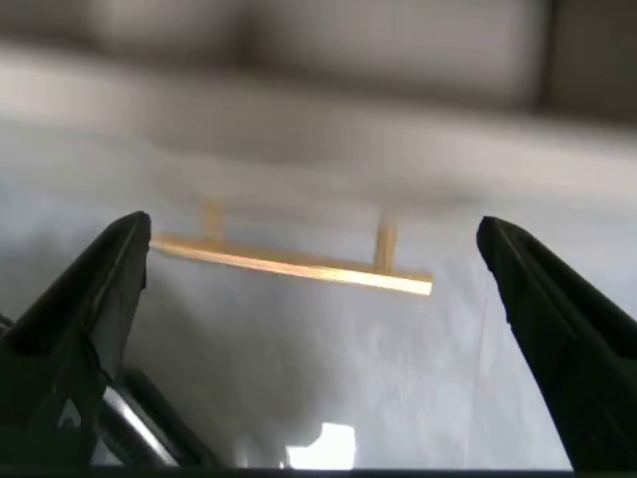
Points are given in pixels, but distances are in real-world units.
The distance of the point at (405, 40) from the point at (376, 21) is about 2.5 cm.
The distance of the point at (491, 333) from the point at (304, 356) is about 27.4 cm.
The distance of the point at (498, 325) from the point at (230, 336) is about 39.1 cm.
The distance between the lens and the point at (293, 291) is 64.0 cm.
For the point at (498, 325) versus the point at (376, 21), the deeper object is the point at (498, 325).
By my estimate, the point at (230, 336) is 63.2 cm from the camera.
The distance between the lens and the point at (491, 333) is 65.1 cm.
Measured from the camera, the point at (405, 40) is 31.4 cm away.
